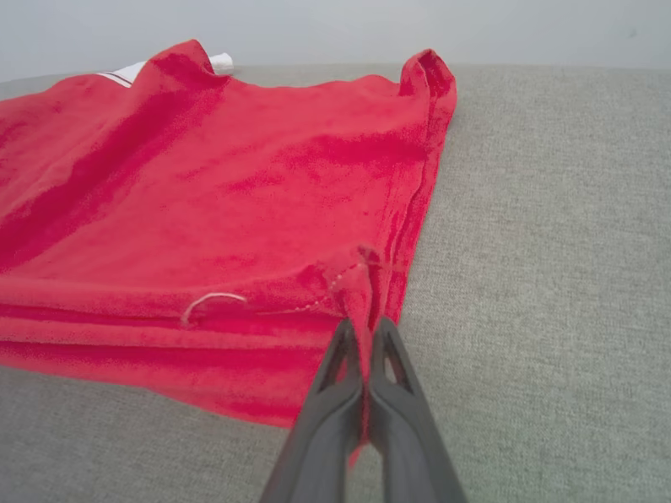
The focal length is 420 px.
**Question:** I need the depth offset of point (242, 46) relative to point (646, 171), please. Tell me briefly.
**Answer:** Point (242, 46) is 34.9cm farther back.

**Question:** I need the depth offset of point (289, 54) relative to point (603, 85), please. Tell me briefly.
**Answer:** Point (289, 54) is 27.1cm farther back.

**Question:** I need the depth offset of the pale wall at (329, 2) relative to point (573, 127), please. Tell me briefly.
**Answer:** The pale wall at (329, 2) is 24.7cm farther back.

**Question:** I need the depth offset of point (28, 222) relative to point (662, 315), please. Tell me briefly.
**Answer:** Point (28, 222) is 8.5cm farther back.

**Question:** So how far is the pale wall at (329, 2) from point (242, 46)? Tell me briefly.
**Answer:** My estimate is 13.7cm.

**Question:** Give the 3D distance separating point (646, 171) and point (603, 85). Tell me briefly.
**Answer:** Around 10.7cm, point to point.

